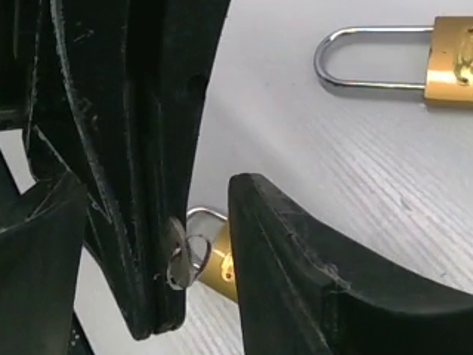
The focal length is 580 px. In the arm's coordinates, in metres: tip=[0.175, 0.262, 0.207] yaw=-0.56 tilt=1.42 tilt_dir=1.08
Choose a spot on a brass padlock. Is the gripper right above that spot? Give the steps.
Brass padlock: pixel (472, 53)
Where the gripper would land: (333, 320)
Offset right in the picture ≈ 0.100 m
Offset up in the picture ≈ 0.131 m
Picture right, in the arm's axes = (cos(yaw), sin(yaw)) = (cos(-0.56), sin(-0.56)) = (0.847, -0.531)
Picture up, in the arm's axes = (-sin(yaw), cos(yaw)) = (0.531, 0.847)
Move = offset right × picture right + offset up × picture up = 0.100 × (0.847, -0.531) + 0.131 × (0.531, 0.847) = (0.154, 0.058) m
New position = tip + move = (0.175, 0.262) + (0.154, 0.058) = (0.329, 0.320) m
Length of the move = √(0.154² + 0.058²) = 0.165 m
Lined up (within 0.02 m)? 0.165 ≥ 0.02, so no
